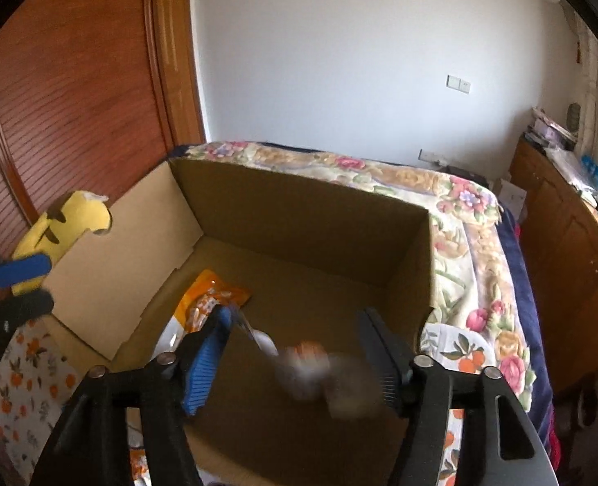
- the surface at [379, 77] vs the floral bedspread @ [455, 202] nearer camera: the floral bedspread @ [455, 202]
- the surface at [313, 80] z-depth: 147.9 centimeters
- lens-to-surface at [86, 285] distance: 18.7 centimeters
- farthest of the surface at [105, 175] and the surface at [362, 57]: the surface at [362, 57]
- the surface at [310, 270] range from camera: 31.1 centimeters
